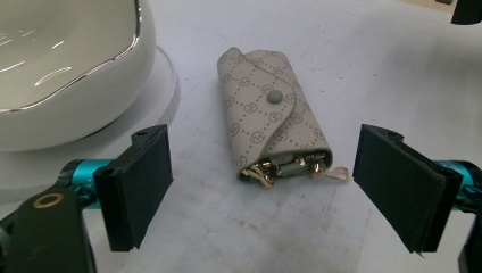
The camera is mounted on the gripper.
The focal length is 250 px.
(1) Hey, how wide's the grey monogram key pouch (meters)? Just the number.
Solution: 0.057
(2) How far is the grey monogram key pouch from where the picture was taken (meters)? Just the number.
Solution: 0.145
